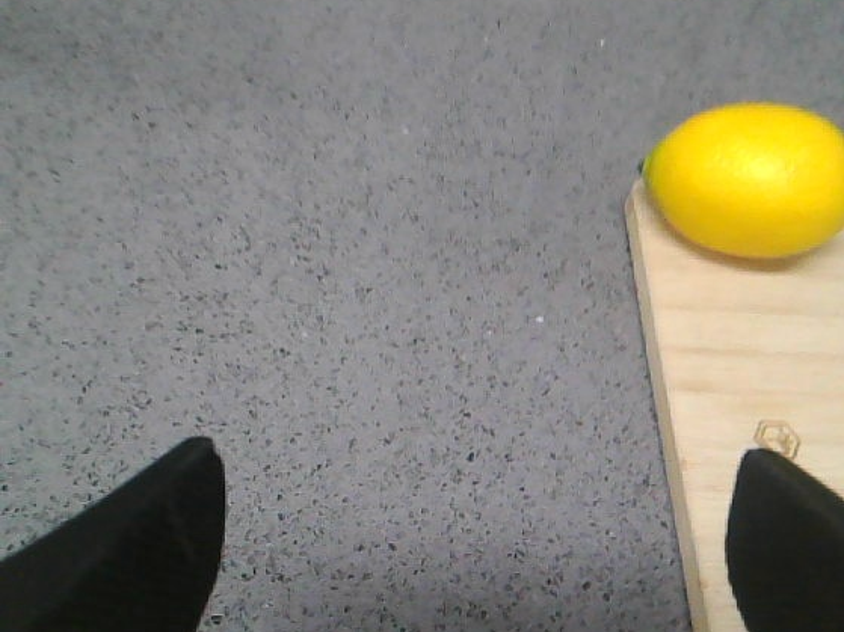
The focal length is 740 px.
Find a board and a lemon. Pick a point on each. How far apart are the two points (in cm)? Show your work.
Board: pixel (823, 356), depth ~ 31.5 cm
Lemon: pixel (752, 178), depth ~ 29.6 cm
Offset across the image ~ 8.1 cm
Depth offset = 31.5 - 29.6 = 1.9 cm
Distance = sqrt(offset across the image**2 + depth offset**2) = sqrt(8.1**2 + 1.9**2) = 8.3 cm
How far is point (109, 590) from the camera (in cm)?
8.1
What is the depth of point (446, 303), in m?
0.332
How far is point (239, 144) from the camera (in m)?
0.375
